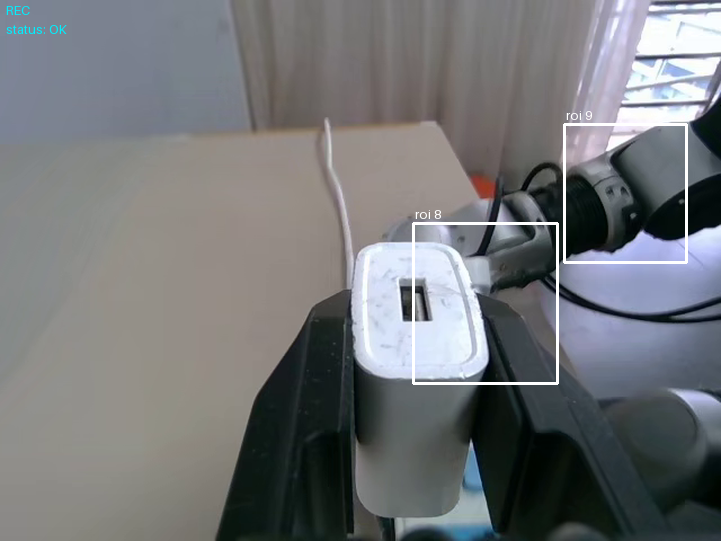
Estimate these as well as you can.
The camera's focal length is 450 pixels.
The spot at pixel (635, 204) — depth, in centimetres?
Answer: It's roughly 29.0 centimetres from the lens.
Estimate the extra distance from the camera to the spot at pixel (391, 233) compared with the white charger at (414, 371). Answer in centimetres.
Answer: About 23.1 centimetres.
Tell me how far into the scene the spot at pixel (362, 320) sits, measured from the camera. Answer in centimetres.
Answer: The camera is 7.7 centimetres from the spot at pixel (362, 320).
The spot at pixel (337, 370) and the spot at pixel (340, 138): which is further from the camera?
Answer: The spot at pixel (340, 138), it's more distant.
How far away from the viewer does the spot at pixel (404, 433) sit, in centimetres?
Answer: Around 7.6 centimetres.
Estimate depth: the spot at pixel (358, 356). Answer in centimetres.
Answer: Depth: 7.2 centimetres.
